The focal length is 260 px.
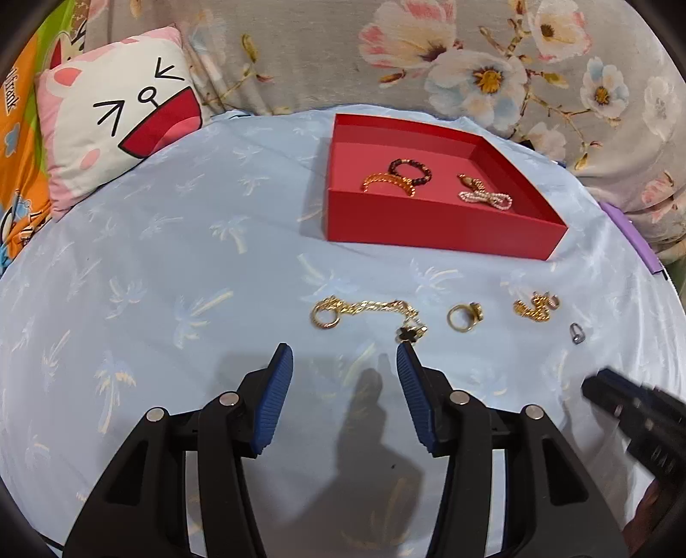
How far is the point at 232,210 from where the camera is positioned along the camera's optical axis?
0.786ft

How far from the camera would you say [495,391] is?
13.4cm

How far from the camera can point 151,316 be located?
0.151 meters

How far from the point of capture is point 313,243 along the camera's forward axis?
0.213 metres

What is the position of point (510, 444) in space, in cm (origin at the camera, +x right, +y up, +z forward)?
(5.4, -5.4, 6.0)

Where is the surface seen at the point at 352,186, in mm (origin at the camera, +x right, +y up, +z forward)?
(10, 102, 279)

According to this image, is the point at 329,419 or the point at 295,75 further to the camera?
the point at 295,75

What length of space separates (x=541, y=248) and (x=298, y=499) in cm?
28.9

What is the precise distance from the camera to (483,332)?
165 millimetres

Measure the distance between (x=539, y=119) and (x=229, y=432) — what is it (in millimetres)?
707

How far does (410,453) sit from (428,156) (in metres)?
0.385

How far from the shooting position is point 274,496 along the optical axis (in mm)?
91

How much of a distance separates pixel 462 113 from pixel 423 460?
0.597 meters

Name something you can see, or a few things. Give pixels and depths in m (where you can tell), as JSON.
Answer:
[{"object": "black clover", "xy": [408, 334], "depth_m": 0.158}, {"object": "red box", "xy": [437, 225], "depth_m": 0.201}, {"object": "cartoon-face pillow", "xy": [116, 116]}, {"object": "gold bangle", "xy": [388, 178]}, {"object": "pearl bracelet", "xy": [487, 198]}, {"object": "dark bead bracelet", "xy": [410, 171]}]

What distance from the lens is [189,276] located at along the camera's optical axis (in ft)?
0.586

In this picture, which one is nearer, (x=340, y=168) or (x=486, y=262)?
(x=486, y=262)

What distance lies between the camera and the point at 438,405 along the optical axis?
0.074 m

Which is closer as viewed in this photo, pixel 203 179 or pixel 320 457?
pixel 320 457
